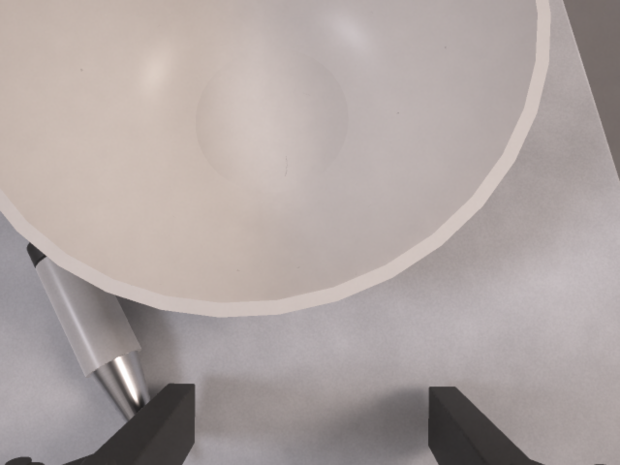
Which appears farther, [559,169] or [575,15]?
[575,15]

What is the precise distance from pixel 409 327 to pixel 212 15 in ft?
0.439

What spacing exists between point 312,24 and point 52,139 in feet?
0.325

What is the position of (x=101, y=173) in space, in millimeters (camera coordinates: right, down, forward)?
(-65, -18, 143)

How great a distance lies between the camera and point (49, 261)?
14.6cm

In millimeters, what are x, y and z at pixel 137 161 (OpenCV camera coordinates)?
(-59, -24, 155)

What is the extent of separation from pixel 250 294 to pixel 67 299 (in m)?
0.069

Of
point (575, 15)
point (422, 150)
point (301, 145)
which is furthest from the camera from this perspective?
point (575, 15)

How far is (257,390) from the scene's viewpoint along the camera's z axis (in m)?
0.154

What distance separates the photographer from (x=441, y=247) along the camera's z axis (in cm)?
16.1

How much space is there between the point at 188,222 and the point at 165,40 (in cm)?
6.9

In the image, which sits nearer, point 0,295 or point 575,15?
point 0,295

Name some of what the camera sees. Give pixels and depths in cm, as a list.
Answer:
- marker [96, 334]: 14.2 cm
- bowl [258, 139]: 16.7 cm

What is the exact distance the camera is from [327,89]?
16.9 cm

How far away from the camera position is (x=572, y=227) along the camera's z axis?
161 mm

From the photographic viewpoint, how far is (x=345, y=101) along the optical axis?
0.168 metres

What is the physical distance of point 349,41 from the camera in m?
0.169

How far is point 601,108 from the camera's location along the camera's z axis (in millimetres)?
648
